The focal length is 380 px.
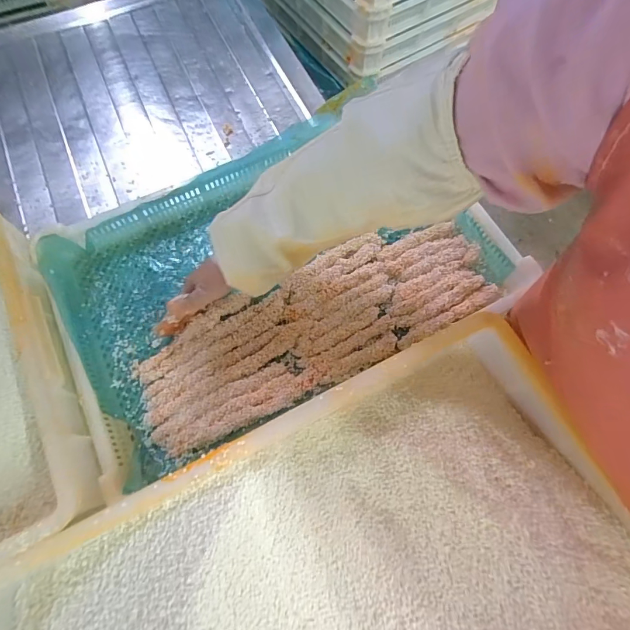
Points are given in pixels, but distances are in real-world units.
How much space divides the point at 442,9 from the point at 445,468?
0.809 m

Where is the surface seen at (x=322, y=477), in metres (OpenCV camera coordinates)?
(0.008, 0.168, 0.389)

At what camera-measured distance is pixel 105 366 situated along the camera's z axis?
0.508 metres

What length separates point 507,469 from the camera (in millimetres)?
373

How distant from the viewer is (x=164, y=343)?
0.517m

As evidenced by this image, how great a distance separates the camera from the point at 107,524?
343mm

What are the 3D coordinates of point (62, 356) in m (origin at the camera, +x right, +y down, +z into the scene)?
(-0.320, 0.052, 0.478)

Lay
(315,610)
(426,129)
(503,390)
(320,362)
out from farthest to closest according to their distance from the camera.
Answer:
(320,362) > (503,390) > (315,610) > (426,129)

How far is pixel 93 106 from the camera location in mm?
687

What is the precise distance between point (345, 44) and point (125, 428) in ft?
2.509

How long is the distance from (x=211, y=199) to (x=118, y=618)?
509 mm

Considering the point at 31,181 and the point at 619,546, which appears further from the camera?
the point at 31,181

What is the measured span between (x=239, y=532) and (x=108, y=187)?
1.853 feet

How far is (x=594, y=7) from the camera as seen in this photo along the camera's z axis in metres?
0.159

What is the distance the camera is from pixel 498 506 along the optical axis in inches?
14.03

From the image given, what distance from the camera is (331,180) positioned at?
13.08 inches

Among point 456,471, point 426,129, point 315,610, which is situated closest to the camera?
point 426,129

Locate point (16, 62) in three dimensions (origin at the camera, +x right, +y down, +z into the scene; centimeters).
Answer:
(-58.3, -49.4, 73.7)

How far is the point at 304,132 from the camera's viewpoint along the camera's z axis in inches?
22.63

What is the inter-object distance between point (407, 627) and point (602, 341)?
0.304m

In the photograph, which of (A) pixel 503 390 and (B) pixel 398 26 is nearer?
(A) pixel 503 390

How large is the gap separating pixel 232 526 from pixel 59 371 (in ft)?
0.971

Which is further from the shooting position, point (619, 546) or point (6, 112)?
point (6, 112)
